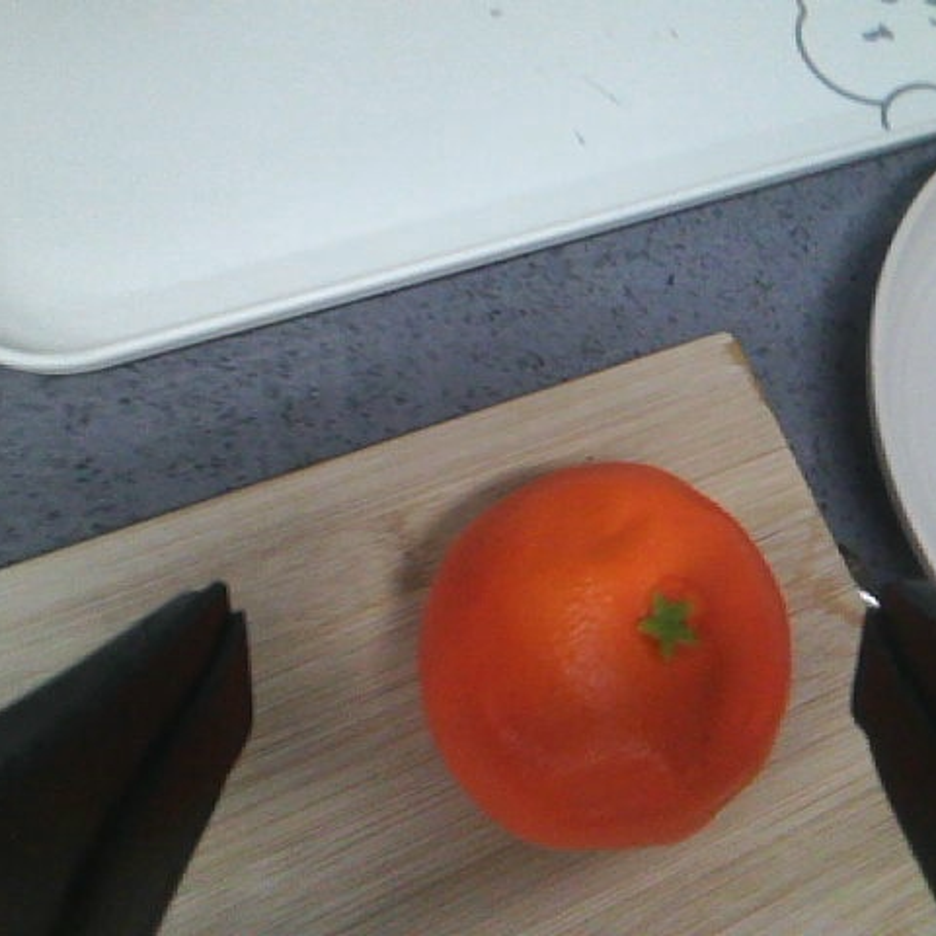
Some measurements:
If the wooden cutting board at (344, 829) stays put, which way does the orange at (607, 648) go to reach it, right or left?
Answer:
left
Pretend the robot grabs the tray at (160, 176) and brings it to the orange at (607, 648). Does the gripper carry it left or right in the frame?
Answer:
right
From where the camera sits, is the tray at (160, 176) farther or closer than the orange at (607, 648)?
Answer:
farther
Quick check: is the orange at (607, 648) less than 50 mm wide? (yes/no)
Answer:
no
To get the orange at (607, 648) onto the tray at (160, 176), is the required image direction down or up?
Answer:
up
As the frame is displayed, does the orange at (607, 648) sit down or up from the wooden cutting board at (344, 829)?
Answer:
up
